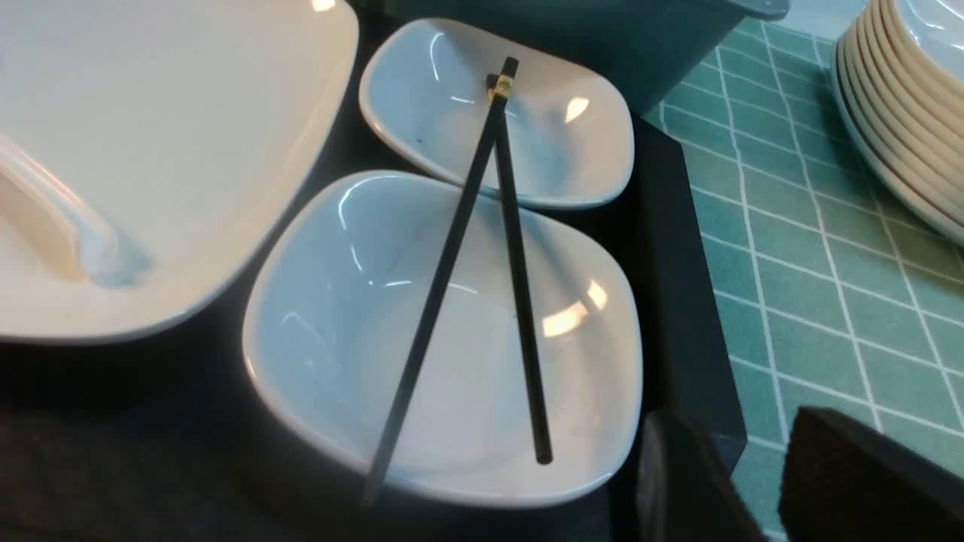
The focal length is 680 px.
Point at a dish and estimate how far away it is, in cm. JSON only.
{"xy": [423, 100], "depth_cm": 32.8}
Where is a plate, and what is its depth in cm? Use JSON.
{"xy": [172, 96], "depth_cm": 28.4}
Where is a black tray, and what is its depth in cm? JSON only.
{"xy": [148, 454], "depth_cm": 18.7}
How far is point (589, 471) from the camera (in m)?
0.191
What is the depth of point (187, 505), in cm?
18.2
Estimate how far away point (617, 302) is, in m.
0.246
